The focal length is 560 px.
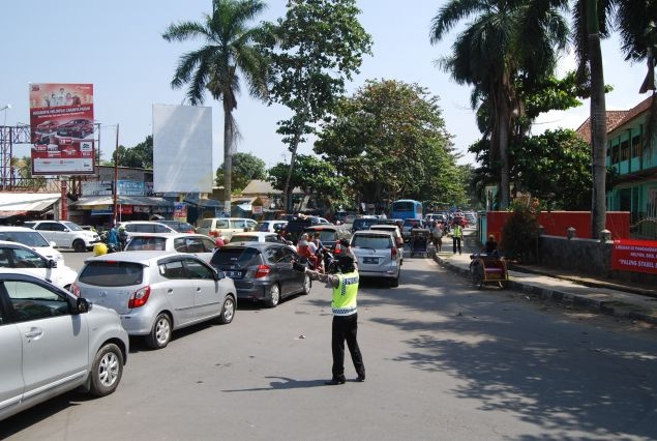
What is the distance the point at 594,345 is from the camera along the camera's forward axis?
30.7ft

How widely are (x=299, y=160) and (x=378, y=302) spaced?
27660 mm

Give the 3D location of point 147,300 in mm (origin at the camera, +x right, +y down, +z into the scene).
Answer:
(-2735, 1211, 8445)

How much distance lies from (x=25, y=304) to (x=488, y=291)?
1362cm

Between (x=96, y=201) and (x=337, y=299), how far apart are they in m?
37.1

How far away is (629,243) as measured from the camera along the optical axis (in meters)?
16.2

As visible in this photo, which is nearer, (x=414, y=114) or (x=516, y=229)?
(x=516, y=229)

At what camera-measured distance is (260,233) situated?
19.7 metres

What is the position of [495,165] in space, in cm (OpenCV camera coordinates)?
(941, -313, 3158)

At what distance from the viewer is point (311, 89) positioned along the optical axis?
38.4 m

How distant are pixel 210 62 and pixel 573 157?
22.3m

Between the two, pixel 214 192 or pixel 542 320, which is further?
pixel 214 192

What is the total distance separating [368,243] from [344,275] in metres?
9.89

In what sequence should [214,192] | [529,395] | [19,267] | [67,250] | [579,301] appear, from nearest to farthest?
1. [529,395]
2. [19,267]
3. [579,301]
4. [67,250]
5. [214,192]

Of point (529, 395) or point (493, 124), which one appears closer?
point (529, 395)

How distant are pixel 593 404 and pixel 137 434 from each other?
479cm

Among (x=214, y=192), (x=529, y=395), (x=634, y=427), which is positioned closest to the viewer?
(x=634, y=427)

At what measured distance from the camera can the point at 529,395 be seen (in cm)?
644

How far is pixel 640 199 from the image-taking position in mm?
32469

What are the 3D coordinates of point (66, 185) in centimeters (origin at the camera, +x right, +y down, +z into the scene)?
(-1906, -252, 4072)

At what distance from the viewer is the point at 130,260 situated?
8703 millimetres

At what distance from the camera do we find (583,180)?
3136 centimetres

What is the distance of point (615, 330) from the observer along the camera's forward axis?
10.8 m
